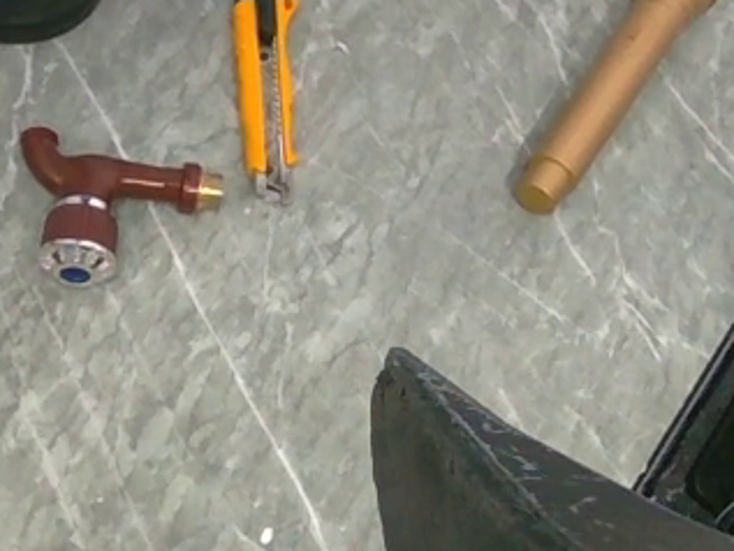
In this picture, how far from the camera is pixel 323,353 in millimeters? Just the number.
528
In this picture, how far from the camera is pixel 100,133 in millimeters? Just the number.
531
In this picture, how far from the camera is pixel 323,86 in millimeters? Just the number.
589
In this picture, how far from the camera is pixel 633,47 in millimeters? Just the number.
637
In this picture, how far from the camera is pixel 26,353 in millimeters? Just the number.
474
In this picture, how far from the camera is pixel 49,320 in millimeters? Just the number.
484
